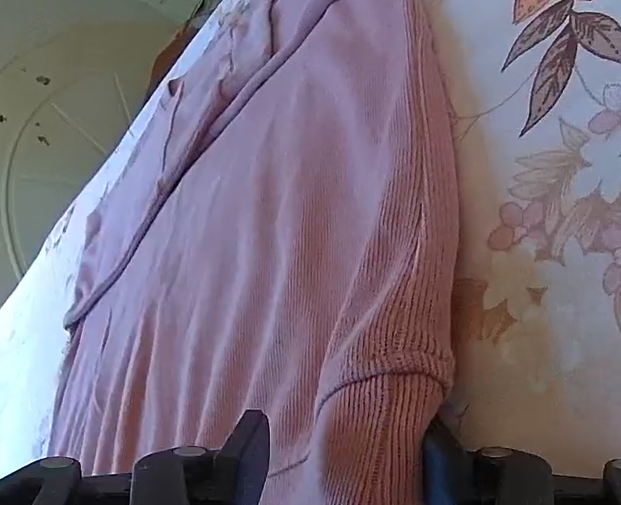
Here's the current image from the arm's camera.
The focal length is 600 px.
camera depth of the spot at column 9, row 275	140 cm
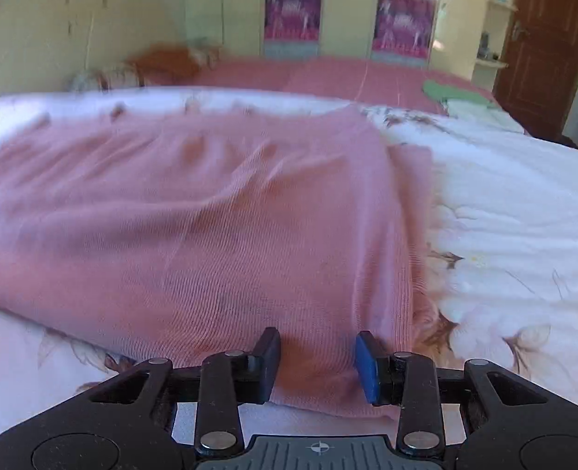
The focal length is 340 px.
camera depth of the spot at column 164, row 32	175 cm
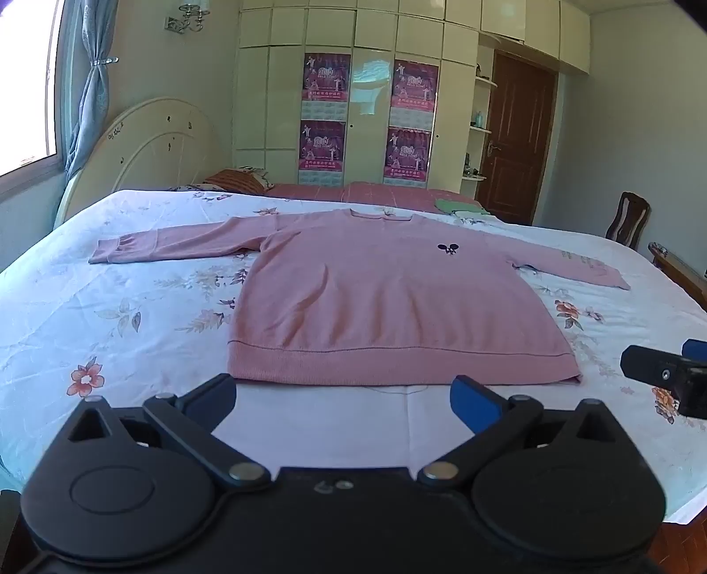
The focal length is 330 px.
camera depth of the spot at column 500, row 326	39 cm
